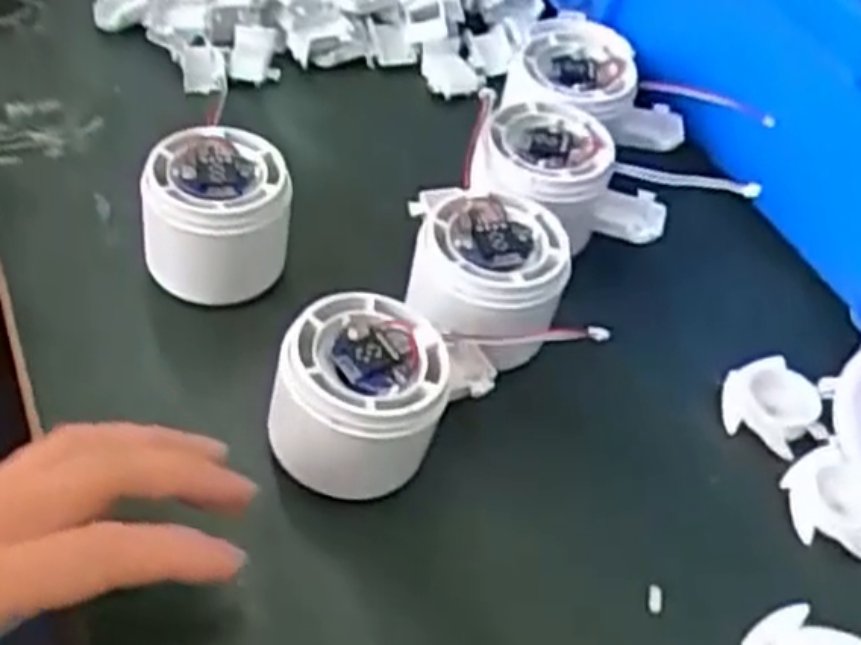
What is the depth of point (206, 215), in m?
0.403
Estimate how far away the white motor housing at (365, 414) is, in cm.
37.1
